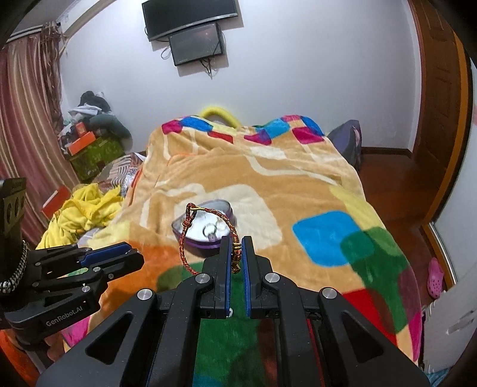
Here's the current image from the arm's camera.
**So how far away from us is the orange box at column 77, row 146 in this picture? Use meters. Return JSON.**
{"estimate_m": 1.122}

